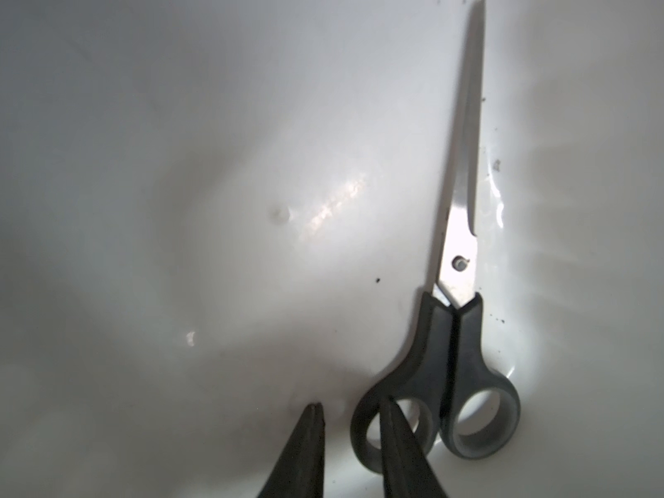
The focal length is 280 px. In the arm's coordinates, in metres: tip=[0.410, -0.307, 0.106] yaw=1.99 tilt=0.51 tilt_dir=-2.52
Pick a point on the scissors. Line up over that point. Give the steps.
Scissors: at (442, 372)
Spot straight below the gripper: (355, 406)
Gap right in the image ≈ 0.031 m
Gap up in the image ≈ 0.011 m
Image right, in the arm's axes = (cos(yaw), sin(yaw)) = (cos(1.99), sin(1.99)) = (-0.407, 0.913)
Image up, in the arm's axes = (-sin(yaw), cos(yaw)) = (-0.913, -0.407)
Move = gap right · image right + gap up · image up = 0.031 · (-0.407, 0.913) + 0.011 · (-0.913, -0.407) = (-0.023, 0.024) m
New position = tip + move = (0.410, -0.307) + (-0.023, 0.024) = (0.387, -0.283) m
Length of the move = √((-0.023)² + 0.024²) = 0.033 m
Lined up before the move (within 0.02 m)? 0.033 ≥ 0.02, so no
